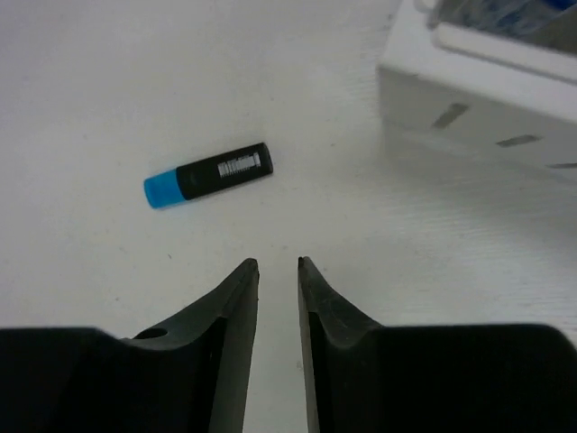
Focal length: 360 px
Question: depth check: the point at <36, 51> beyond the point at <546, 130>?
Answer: Yes

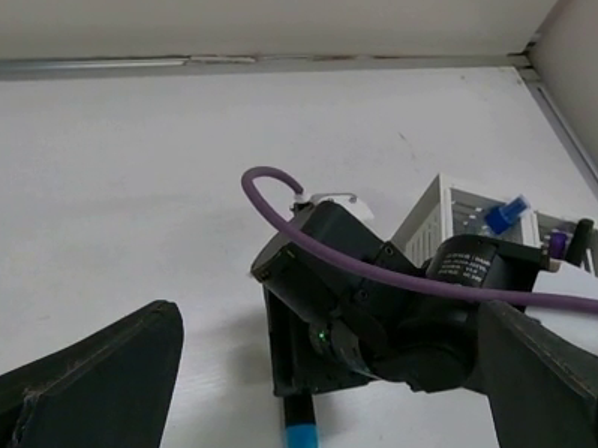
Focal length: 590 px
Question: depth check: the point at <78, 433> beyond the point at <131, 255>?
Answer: No

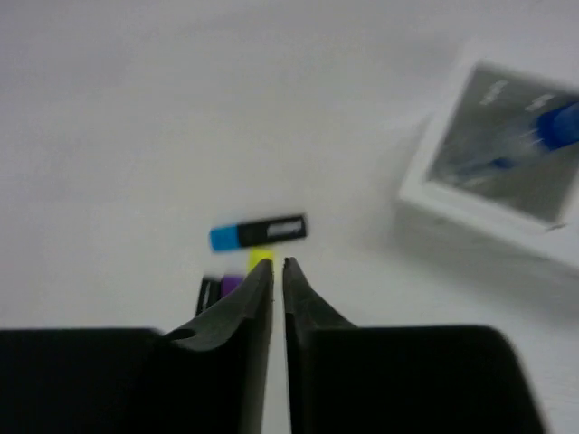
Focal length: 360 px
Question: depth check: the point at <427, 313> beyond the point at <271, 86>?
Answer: No

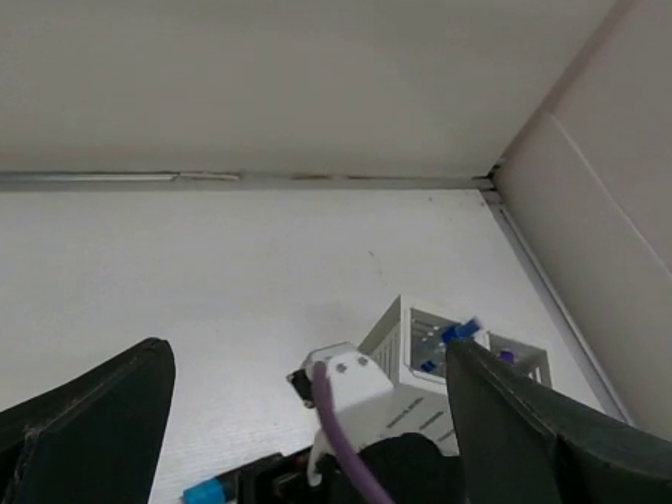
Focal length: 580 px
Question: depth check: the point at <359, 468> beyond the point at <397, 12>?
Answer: No

